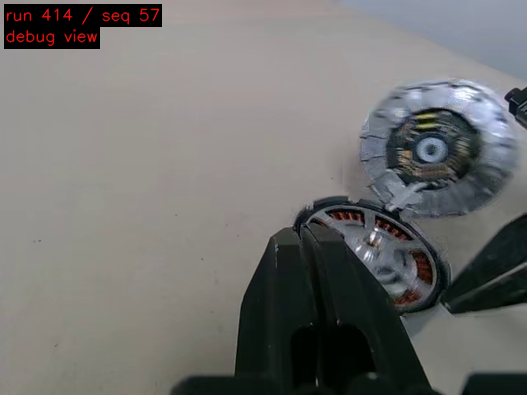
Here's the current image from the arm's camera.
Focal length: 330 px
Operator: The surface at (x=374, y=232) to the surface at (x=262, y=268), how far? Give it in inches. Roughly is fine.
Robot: 4 in.
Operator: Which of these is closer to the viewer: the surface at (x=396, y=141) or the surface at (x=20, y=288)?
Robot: The surface at (x=20, y=288).
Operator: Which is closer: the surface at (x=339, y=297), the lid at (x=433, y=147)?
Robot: The surface at (x=339, y=297).
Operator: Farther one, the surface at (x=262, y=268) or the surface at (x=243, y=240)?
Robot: The surface at (x=243, y=240).
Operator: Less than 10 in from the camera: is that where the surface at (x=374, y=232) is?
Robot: Yes.
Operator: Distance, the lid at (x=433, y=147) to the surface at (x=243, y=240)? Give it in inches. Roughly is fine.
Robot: 5 in.
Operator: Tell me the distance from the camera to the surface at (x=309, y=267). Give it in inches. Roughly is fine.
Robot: 3 in.
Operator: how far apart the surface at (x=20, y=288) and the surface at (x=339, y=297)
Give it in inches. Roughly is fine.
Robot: 6 in.
